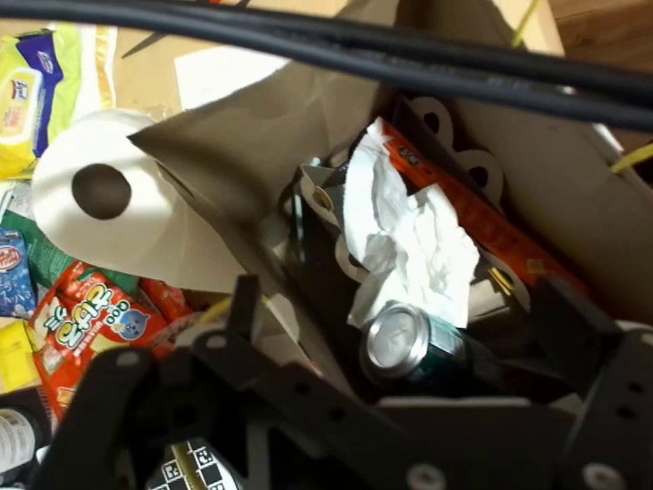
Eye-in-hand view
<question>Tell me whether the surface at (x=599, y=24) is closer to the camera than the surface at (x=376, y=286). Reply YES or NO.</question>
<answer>NO.</answer>
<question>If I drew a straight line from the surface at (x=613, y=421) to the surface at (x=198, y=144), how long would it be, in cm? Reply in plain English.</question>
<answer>The actual distance between the surface at (x=613, y=421) and the surface at (x=198, y=144) is close to 25.7 cm.</answer>
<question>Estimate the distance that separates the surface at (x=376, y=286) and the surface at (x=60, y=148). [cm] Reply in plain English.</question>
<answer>A straight line from the surface at (x=376, y=286) to the surface at (x=60, y=148) would be 24.4 cm long.</answer>
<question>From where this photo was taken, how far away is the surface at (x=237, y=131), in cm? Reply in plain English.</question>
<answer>Seen from the camera, the surface at (x=237, y=131) lies at a depth of 30.3 cm.</answer>
